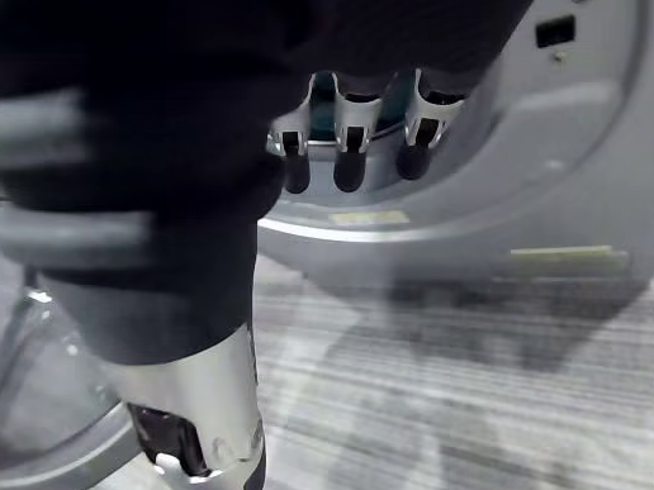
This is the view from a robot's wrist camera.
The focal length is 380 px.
The range offset of the point at x=539, y=426 beyond the point at x=23, y=367 is 130 mm.
